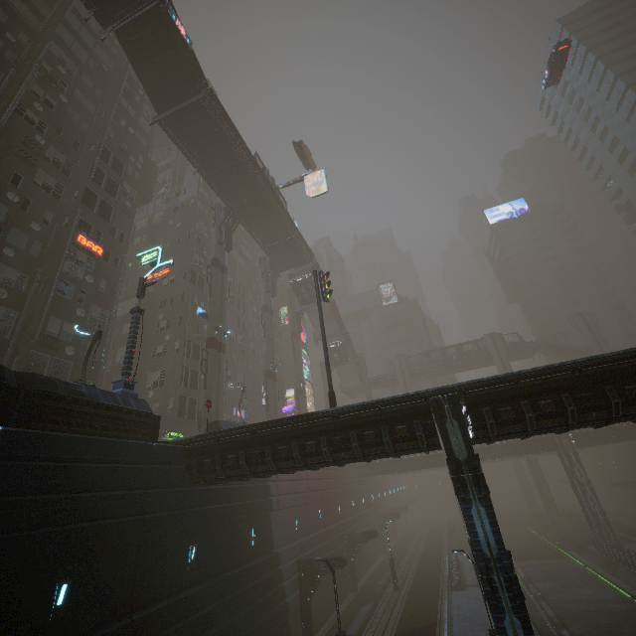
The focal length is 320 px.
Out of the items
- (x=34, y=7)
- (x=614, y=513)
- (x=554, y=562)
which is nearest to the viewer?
(x=34, y=7)

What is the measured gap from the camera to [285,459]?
1431cm

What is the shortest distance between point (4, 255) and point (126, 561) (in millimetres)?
20789

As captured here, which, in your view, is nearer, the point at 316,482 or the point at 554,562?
the point at 316,482

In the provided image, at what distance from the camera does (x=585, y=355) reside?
52.4 meters

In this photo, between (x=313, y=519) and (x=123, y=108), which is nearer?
(x=313, y=519)

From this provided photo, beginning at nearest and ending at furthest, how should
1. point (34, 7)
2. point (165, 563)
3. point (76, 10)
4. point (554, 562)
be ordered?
point (165, 563)
point (34, 7)
point (76, 10)
point (554, 562)

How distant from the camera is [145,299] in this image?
3528 cm

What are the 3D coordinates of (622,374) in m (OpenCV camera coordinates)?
(10.55, 1.94, 11.02)

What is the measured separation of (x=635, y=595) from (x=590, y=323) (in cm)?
4023

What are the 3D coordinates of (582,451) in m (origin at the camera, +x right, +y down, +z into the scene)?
(54.97, 27.74, 66.00)

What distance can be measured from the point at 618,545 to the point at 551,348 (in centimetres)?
2973

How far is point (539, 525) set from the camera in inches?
2175

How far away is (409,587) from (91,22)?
213 ft

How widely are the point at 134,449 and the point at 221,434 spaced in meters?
3.69

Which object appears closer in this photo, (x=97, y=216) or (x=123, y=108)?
(x=97, y=216)

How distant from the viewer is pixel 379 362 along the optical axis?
79.4m

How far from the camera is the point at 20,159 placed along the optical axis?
2198cm

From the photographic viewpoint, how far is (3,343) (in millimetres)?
19562

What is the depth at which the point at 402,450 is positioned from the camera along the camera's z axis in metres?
13.2

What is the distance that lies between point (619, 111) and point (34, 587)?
82.8 m

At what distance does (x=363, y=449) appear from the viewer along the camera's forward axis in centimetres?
1334

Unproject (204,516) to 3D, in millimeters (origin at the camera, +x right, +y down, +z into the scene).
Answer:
(-5736, 9994, 16031)
